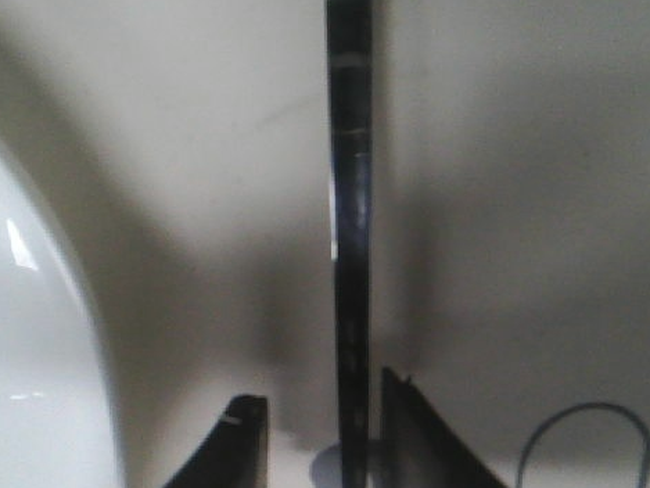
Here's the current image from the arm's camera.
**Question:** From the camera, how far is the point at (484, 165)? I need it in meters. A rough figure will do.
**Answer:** 0.12 meters

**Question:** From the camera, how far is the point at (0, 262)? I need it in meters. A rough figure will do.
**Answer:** 0.12 meters

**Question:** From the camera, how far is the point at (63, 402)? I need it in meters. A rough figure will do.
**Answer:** 0.13 meters

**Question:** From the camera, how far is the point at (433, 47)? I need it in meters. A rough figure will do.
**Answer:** 0.12 meters

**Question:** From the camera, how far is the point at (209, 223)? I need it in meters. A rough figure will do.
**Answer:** 0.13 meters

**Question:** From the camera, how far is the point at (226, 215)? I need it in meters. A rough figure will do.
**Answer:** 0.13 meters

